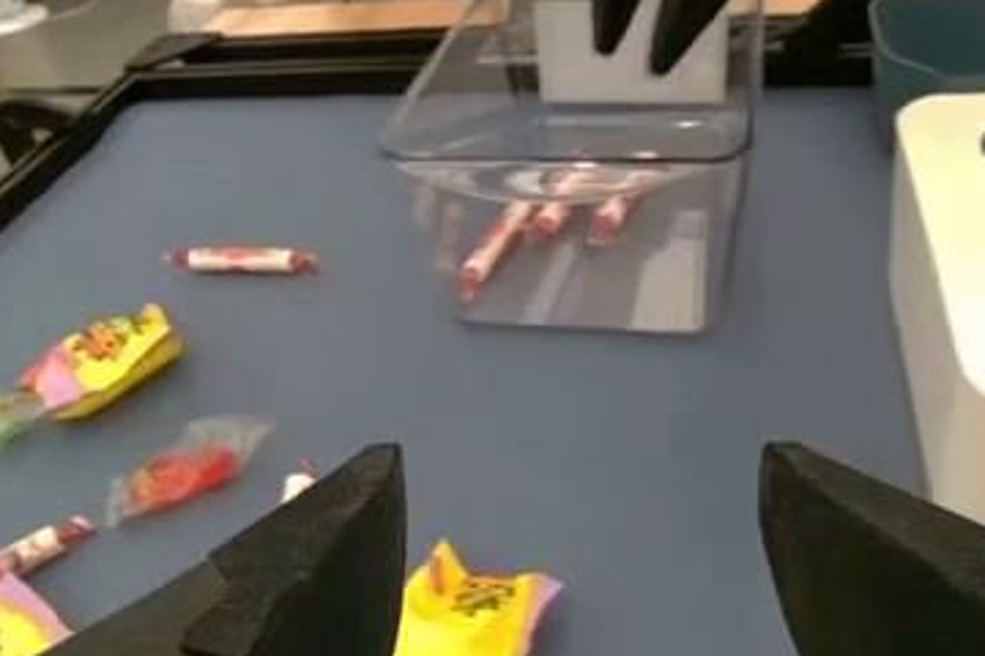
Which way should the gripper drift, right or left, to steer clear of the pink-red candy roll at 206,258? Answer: Right.
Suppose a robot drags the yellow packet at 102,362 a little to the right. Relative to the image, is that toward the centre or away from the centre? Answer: Toward the centre.
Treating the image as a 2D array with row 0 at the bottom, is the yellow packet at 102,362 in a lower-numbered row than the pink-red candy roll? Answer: Yes.
